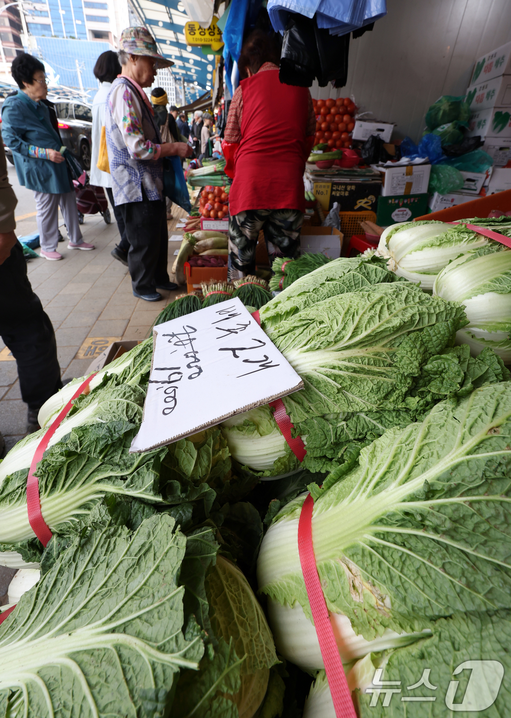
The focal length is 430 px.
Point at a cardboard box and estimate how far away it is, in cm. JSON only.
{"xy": [348, 195], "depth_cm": 312.9}
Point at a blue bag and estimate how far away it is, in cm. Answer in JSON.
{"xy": [175, 182], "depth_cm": 282.8}
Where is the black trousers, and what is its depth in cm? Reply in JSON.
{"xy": [146, 243], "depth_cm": 278.8}
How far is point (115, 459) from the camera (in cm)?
93.7
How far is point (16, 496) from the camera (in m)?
0.962
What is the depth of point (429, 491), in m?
0.805
